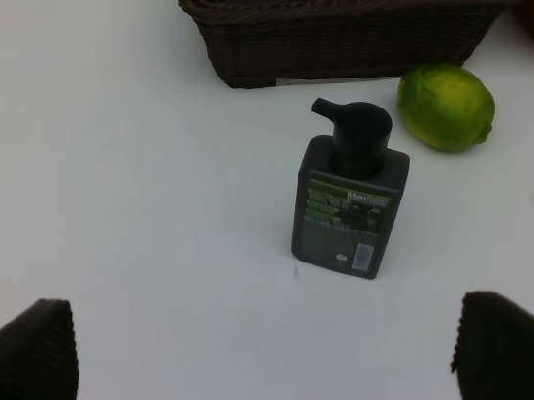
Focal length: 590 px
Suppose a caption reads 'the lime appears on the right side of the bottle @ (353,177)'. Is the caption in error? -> no
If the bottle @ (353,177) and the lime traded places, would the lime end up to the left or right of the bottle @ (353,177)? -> left
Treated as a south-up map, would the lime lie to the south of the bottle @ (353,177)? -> yes
